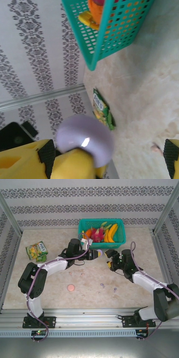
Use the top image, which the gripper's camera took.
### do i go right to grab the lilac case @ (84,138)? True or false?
False

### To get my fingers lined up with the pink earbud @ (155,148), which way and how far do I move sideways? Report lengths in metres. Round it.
Right: 0.11m

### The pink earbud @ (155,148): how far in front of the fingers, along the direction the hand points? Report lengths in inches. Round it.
7in

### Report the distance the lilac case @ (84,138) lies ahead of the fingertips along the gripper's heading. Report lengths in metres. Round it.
0.01m

